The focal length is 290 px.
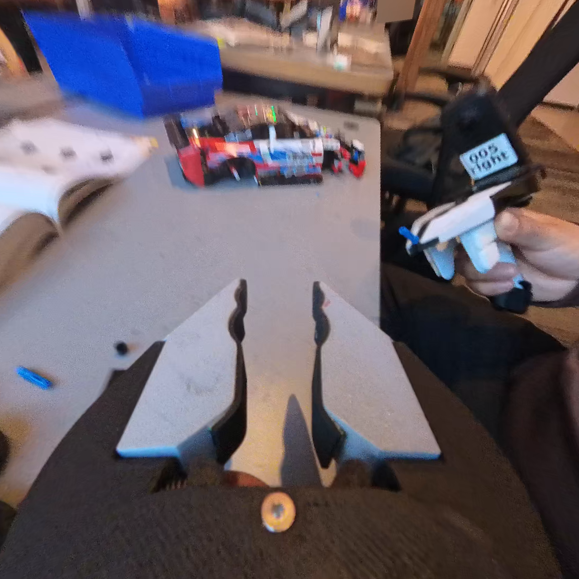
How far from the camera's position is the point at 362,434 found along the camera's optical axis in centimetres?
6.4

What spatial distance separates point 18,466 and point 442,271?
32.4 centimetres

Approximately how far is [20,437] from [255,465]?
0.133 meters

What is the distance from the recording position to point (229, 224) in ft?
1.088

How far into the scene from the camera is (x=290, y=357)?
214 mm

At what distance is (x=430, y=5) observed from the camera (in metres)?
3.040

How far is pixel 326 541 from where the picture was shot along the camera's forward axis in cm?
4.4

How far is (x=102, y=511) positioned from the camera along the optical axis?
0.161ft

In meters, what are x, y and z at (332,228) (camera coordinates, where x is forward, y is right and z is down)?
(0.353, 0.051, -0.071)

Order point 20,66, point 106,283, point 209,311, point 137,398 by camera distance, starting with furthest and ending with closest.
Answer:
point 20,66, point 106,283, point 209,311, point 137,398

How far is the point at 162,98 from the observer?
0.539 m

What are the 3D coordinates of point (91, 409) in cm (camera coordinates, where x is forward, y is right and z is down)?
(6.8, -4.9, 3.0)

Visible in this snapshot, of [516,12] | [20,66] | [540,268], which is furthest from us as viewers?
[516,12]

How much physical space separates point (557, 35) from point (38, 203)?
1500 mm

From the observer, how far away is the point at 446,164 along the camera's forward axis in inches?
40.22

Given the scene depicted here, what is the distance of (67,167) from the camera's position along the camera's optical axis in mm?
373

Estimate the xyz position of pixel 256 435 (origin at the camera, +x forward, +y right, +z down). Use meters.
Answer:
(0.171, -0.021, 0.090)

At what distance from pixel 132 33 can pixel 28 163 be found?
1.711ft

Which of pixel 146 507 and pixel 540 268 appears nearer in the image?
pixel 146 507

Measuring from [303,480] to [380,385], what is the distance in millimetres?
115

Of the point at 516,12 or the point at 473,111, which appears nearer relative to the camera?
the point at 473,111

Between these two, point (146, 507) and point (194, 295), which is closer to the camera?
point (146, 507)

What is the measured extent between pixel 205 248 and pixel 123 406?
24.1 cm
